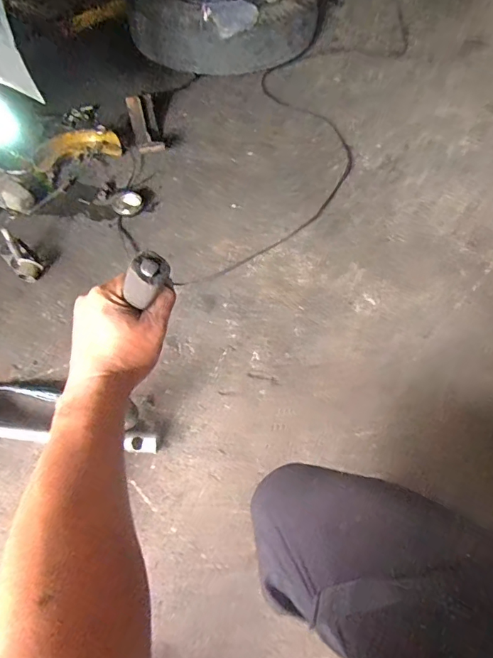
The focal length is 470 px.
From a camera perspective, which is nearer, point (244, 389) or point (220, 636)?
point (220, 636)

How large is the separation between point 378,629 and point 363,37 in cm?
212.9

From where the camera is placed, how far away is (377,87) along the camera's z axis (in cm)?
174.9

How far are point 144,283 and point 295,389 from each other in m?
0.629

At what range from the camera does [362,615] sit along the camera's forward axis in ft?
1.435

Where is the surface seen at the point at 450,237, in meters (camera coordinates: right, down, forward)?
(0.546, -0.245, 1.260)

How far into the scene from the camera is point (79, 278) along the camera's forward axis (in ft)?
3.838

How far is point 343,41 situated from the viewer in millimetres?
1899

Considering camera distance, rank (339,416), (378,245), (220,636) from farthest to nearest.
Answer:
1. (378,245)
2. (339,416)
3. (220,636)

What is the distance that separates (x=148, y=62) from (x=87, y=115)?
1.083 feet

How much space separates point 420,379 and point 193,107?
3.962 feet

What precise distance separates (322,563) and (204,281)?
76.8 centimetres

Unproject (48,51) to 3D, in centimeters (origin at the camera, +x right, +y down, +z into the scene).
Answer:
(-70.2, -98.5, 166.6)

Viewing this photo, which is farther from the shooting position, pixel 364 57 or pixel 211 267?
pixel 364 57

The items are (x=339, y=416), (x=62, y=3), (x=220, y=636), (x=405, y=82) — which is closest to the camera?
(x=220, y=636)

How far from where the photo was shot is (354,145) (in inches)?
58.36

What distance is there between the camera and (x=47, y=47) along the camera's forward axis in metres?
1.655

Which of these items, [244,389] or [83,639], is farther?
[244,389]

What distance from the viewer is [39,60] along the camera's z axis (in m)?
1.678

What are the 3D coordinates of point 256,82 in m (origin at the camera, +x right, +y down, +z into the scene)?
(0.034, -0.881, 1.680)

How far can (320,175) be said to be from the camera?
1428 mm

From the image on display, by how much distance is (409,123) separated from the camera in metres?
1.622

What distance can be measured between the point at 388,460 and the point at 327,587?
1.367ft
